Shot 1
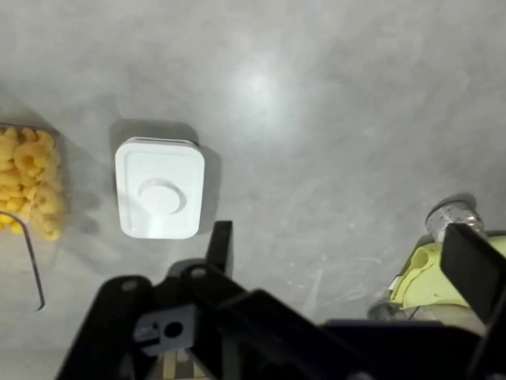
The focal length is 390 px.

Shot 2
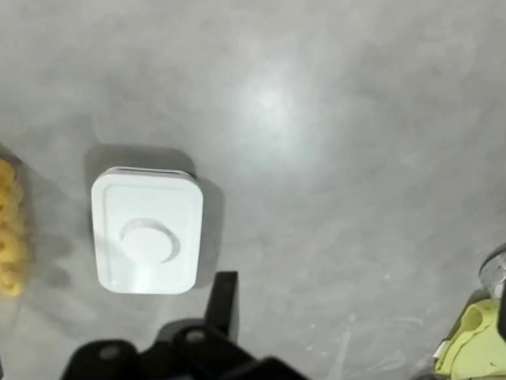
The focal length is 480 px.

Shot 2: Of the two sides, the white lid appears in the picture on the left.
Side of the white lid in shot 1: left.
